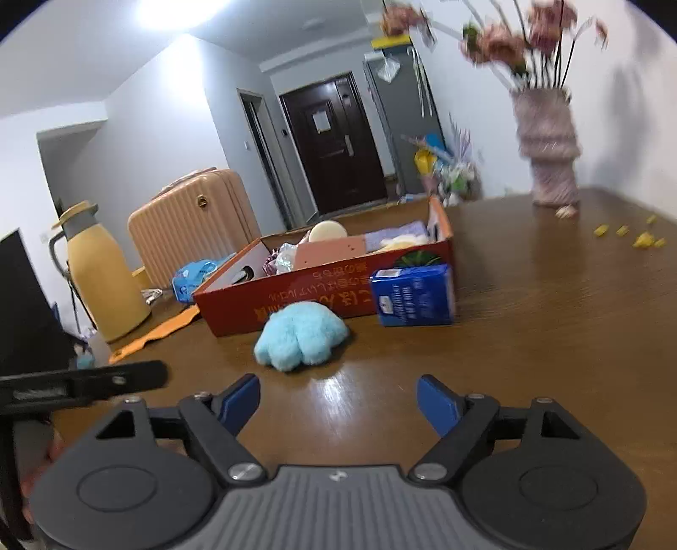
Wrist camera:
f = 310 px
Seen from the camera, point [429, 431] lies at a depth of 19.5 centimeters.
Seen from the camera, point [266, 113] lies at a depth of 369.2 centimeters.
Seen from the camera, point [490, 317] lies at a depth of 28.1 centimeters.
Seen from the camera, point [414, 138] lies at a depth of 265.9 centimeters.
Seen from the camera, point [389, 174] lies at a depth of 447.4 centimeters.
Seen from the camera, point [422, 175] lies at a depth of 263.8 centimeters.
